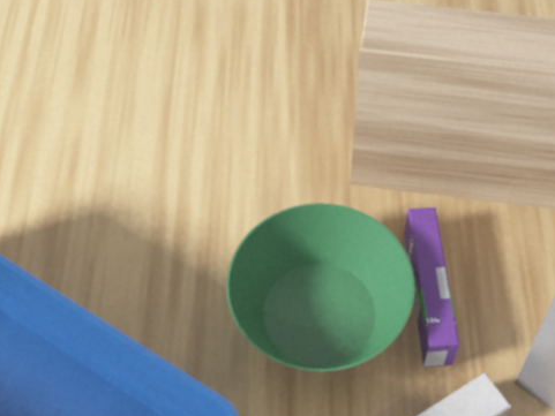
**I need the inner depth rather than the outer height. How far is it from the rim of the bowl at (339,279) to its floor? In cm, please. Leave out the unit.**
3

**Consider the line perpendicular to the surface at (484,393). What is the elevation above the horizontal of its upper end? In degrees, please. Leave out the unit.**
90

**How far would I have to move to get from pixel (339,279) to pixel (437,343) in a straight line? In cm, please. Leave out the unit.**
6

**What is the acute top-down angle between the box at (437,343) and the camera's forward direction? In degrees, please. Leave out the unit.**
1

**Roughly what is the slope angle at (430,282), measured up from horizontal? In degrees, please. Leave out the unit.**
0

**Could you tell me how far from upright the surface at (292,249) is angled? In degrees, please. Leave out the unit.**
26

